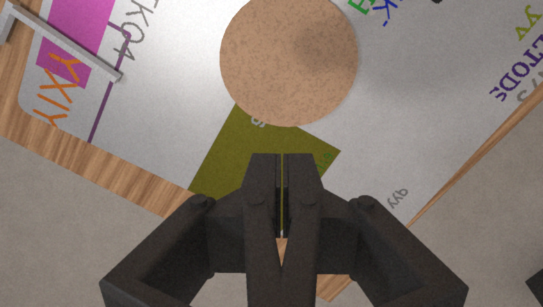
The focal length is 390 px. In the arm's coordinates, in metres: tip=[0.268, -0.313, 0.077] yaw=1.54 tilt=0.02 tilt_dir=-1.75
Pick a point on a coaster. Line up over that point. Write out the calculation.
Coaster: pixel (288, 60)
Spot straight below the gripper: (287, 66)
Offset right in the picture ≈ 0.001 m
Offset up in the picture ≈ 0.004 m
Picture right, in the arm's axes = (cos(yaw), sin(yaw)) = (cos(1.54), sin(1.54)) = (0.031, 1.000)
Picture up, in the arm's axes = (-sin(yaw), cos(yaw)) = (-1.000, 0.031)
Move = offset right × picture right + offset up × picture up = 0.001 × (0.031, 1.000) + 0.004 × (-1.000, 0.031) = (-0.004, 0.001) m
Goal = tip + move = (0.268, -0.313) + (-0.004, 0.001) = (0.264, -0.312) m
Length of the move = √((-0.004)² + 0.001²) = 0.004 m
Lined up already (within 0.02 m)? 0.004 < 0.02, so yes
